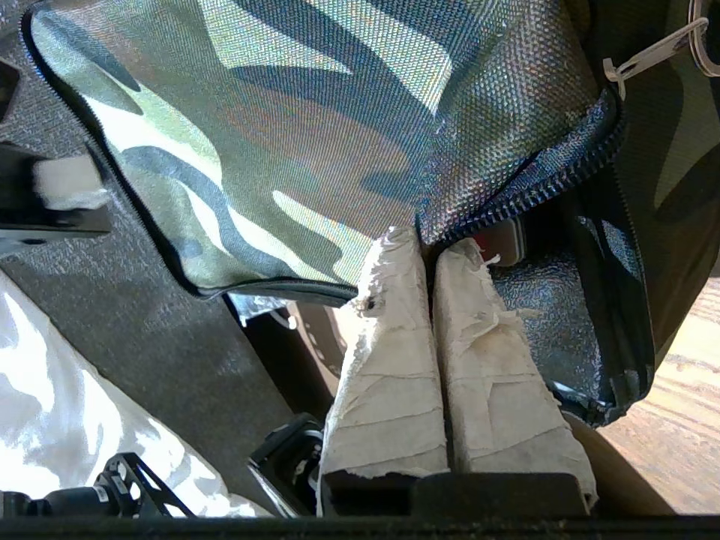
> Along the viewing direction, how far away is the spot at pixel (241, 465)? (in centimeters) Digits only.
97.8
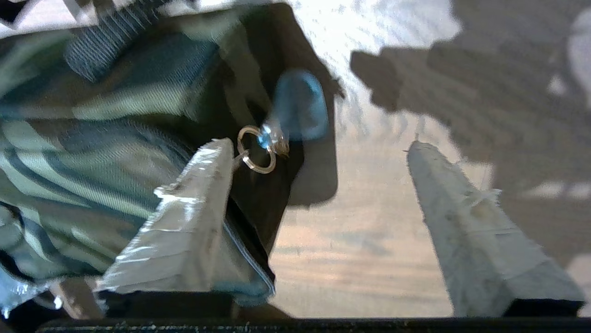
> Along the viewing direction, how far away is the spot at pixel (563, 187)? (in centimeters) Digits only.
27.6
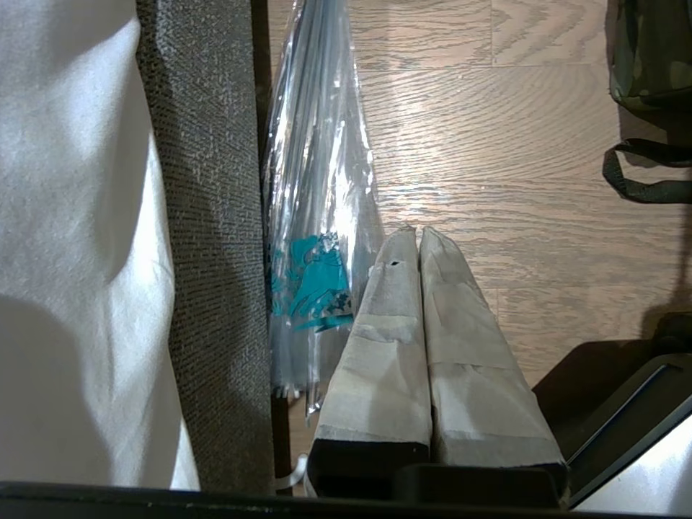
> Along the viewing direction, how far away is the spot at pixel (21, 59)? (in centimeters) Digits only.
17.0
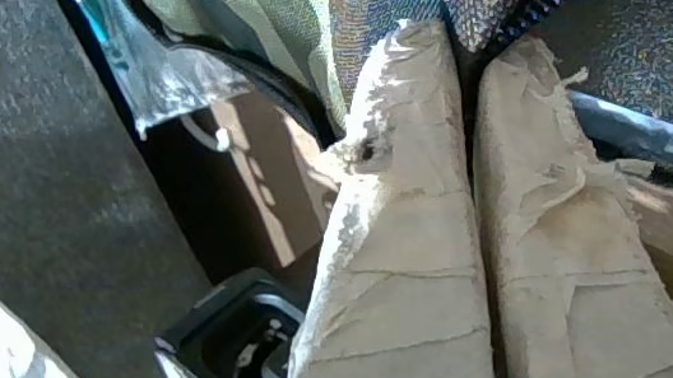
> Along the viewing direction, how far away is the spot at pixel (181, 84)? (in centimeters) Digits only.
76.9
